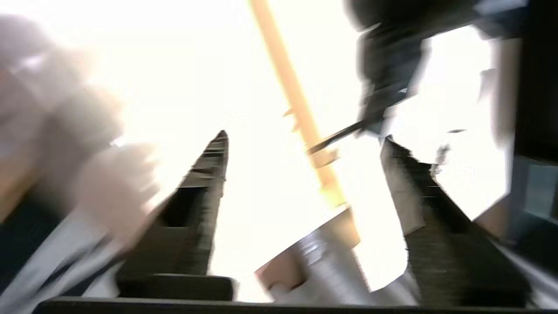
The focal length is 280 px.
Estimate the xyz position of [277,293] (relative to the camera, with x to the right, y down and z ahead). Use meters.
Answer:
(-0.008, 0.461, 0.954)

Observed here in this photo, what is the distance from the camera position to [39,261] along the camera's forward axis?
61.9 cm

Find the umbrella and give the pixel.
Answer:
(388, 65)

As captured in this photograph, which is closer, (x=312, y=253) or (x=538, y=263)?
(x=538, y=263)

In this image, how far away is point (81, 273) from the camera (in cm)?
66.7

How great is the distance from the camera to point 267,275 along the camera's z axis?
0.94 metres

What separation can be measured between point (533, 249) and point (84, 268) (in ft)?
3.52

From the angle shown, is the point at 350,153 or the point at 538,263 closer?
the point at 350,153

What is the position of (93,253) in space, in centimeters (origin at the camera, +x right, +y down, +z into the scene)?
(-44.5, 22.8, 66.4)

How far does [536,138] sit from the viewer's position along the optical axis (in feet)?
1.66

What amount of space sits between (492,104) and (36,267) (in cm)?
95.8

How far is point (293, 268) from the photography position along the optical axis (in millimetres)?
977

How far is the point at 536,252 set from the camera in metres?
0.65

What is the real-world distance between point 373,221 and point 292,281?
70.4cm

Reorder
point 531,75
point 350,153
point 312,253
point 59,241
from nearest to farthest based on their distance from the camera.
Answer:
point 350,153 → point 531,75 → point 59,241 → point 312,253

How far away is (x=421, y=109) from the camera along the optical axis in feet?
1.18

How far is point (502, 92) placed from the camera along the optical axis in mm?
437

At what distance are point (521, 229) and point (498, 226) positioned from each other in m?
0.07
